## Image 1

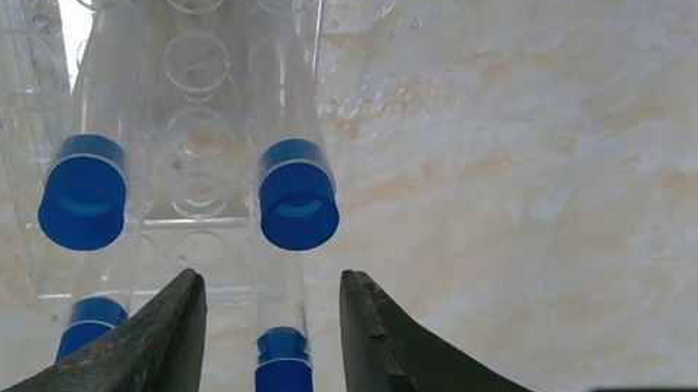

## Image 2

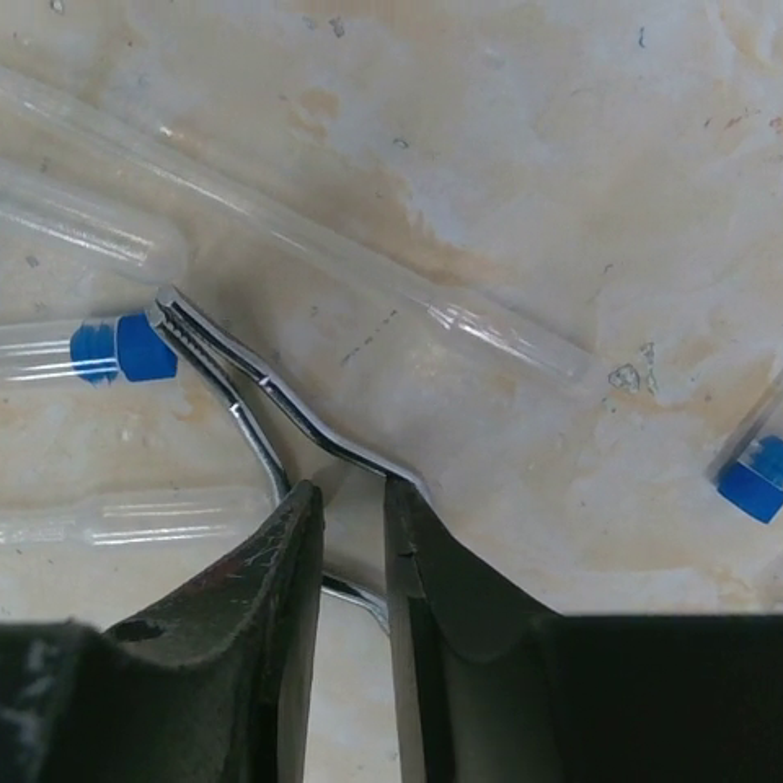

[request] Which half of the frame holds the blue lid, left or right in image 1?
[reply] left
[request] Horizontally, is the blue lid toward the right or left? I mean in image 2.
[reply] left
